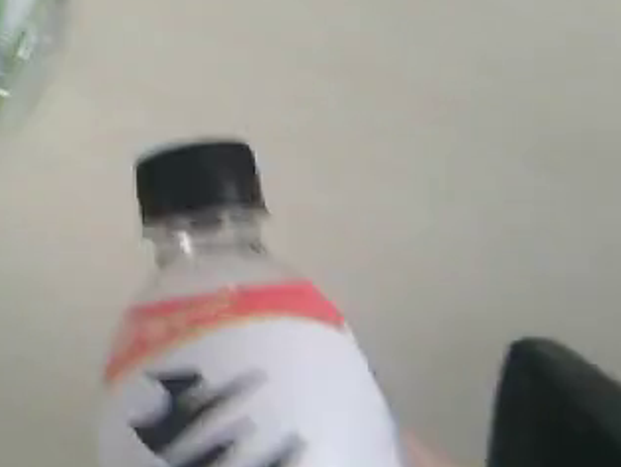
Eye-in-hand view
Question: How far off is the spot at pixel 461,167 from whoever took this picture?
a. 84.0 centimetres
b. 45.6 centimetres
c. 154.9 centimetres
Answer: b. 45.6 centimetres

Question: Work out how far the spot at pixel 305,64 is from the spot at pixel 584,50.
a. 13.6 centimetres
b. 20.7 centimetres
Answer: a. 13.6 centimetres

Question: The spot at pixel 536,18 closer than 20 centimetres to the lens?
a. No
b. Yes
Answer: a. No

